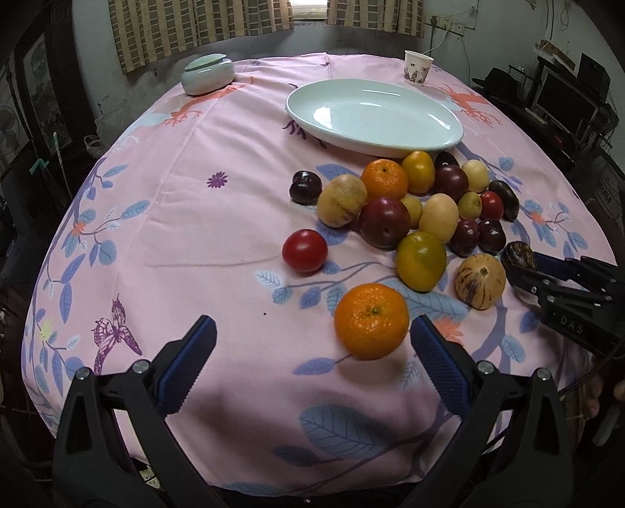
Estimate the camera's range to point (265, 291). Use inches.
Answer:
Roughly 6.7 in from the viewpoint.
Pick the farther one: point (181, 267) or point (413, 419).
Answer:
Point (181, 267) is the farther one.
How far into the scene is point (304, 340), counting from the camera in inches?
Answer:
Close to 5.9 in.
